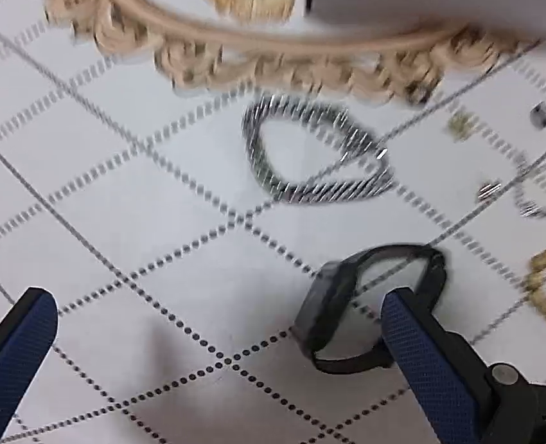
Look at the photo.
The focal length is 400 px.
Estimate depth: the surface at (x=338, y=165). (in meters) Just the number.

0.187

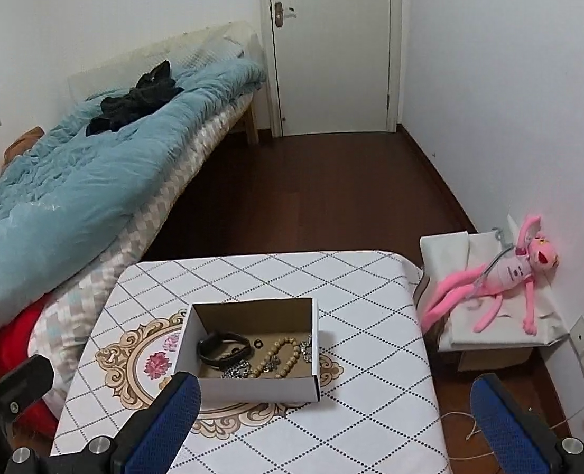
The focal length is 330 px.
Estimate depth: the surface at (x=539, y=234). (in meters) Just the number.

0.701

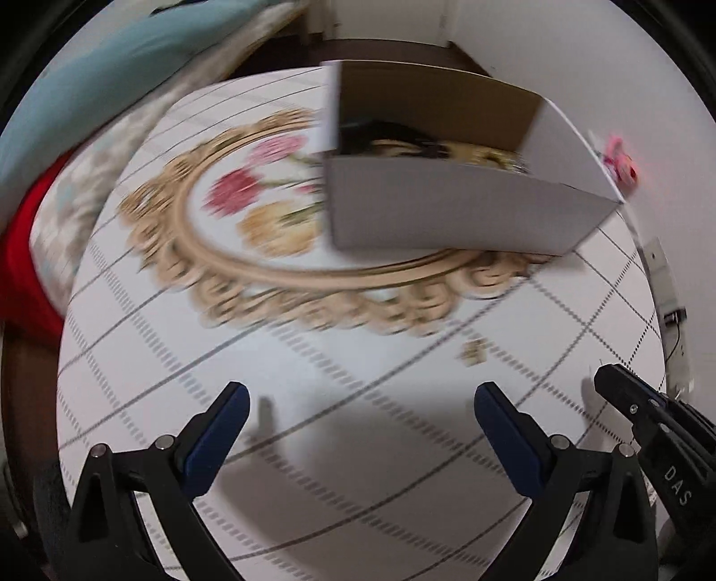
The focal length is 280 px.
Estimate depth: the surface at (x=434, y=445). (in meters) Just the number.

0.121

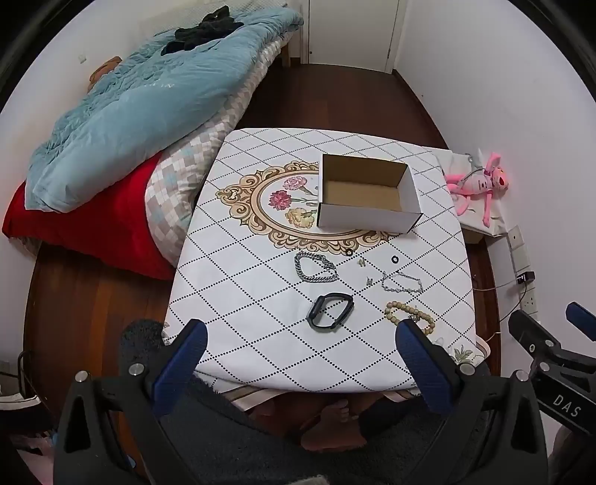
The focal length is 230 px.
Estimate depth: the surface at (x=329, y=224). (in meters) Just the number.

0.392

